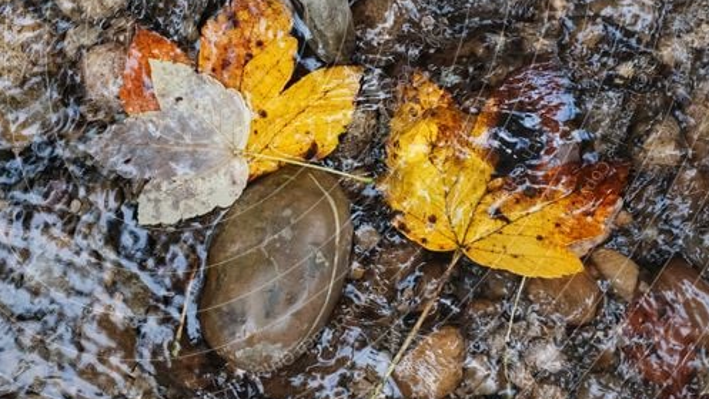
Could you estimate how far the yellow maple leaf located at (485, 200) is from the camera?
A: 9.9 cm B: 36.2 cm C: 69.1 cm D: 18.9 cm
C
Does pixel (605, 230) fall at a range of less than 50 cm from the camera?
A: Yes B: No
B
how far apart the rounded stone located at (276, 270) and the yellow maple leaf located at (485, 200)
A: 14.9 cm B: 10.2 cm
A
